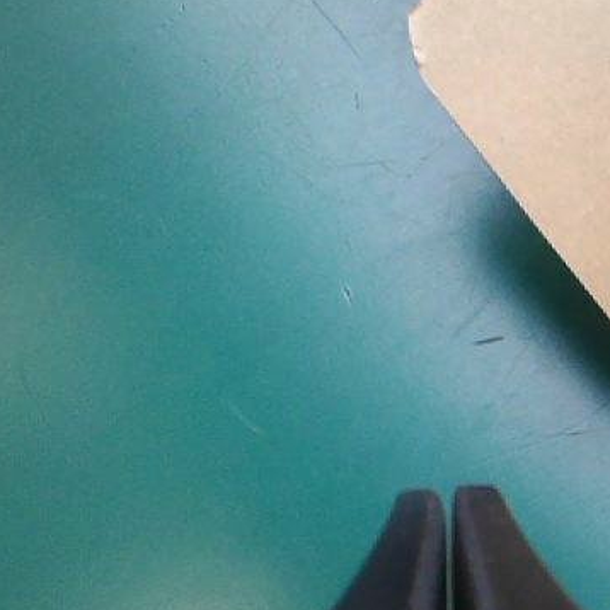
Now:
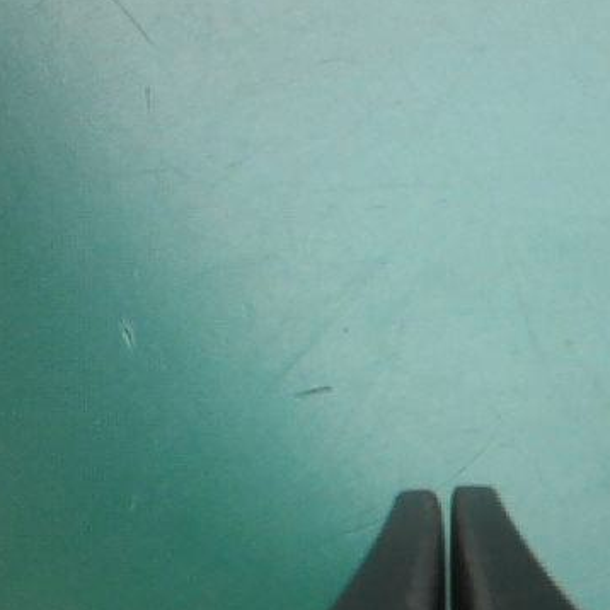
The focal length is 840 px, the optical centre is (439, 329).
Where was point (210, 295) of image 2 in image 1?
[408, 264]
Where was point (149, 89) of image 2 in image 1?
[357, 95]
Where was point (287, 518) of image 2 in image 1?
[469, 437]
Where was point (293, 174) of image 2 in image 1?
[472, 165]
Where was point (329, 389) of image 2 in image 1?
[501, 338]
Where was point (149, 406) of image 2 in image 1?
[365, 349]
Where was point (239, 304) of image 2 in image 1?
[430, 271]
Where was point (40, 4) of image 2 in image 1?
[270, 24]
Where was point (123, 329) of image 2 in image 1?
[344, 290]
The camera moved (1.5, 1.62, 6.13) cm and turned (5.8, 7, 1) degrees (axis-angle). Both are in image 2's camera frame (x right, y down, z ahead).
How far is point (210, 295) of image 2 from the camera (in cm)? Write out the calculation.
Match in image 1: (408, 264)
Lens distortion: small
Corrected for the turn = (408, 264) rotated by (-5.8, -7, -1) degrees = (304, 350)
Shift in x = 304 − 210 = 94 px
Pixels from centre = 304 − 439 = -135 px
Depth = (focal length × move right − pixels from centre × move ahead) / shift = (840 × 1.5 − (-135) × 6.13) / 94 = (1260 − (-827.55)) / 94 = 2087.55 / 94 = 22.2 cm
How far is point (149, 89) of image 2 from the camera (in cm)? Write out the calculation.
Match in image 1: (357, 95)
Lens distortion: small
Corrected for the turn = (357, 95) rotated by (-5.8, -7, -1) degrees = (251, 183)
Shift in x = 251 − 149 = 102 px
Pixels from centre = 251 − 439 = -188 px
Depth = (focal length × move right − pixels from centre × move ahead) / shift = (840 × 1.5 − (-188) × 6.13) / 102 = (1260 − (-1152.44)) / 102 = 2412.44 / 102 = 23.7 cm
